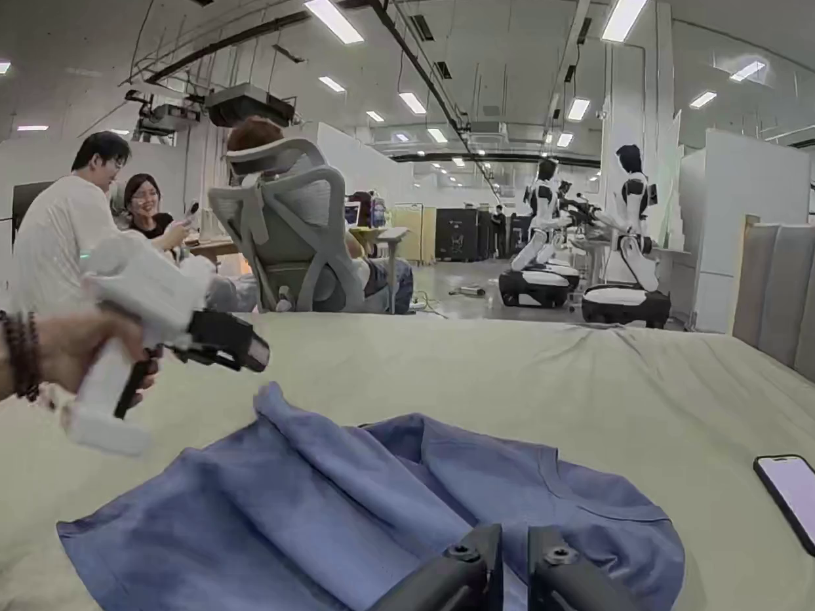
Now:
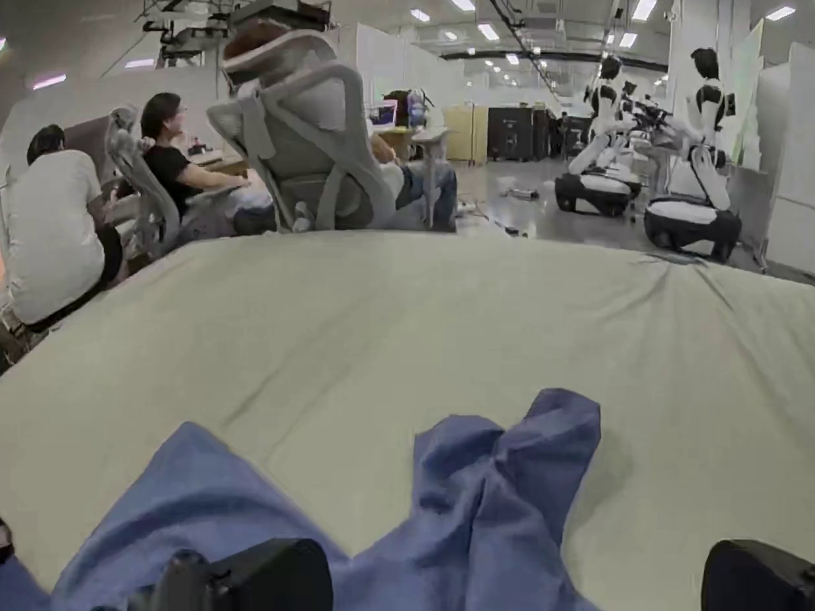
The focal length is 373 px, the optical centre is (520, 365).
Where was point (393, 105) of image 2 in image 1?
[356, 206]
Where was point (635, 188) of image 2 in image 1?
[573, 280]
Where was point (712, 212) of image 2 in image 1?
[642, 293]
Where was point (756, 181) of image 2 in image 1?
[683, 261]
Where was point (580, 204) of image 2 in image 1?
[523, 298]
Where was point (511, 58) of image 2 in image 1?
[457, 161]
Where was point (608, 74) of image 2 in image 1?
[545, 175]
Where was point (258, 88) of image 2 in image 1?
[259, 181]
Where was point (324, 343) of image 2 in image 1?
[329, 379]
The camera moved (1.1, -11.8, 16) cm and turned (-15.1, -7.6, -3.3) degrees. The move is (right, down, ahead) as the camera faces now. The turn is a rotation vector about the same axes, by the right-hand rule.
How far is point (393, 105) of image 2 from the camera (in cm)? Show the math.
Match in image 1: (356, 206)
Lens distortion: too large to triangulate
Depth by eye ≈ 152.7 cm
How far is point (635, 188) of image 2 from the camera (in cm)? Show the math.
Match in image 1: (573, 280)
Lens distortion: too large to triangulate
Depth by eye ≈ 327.6 cm
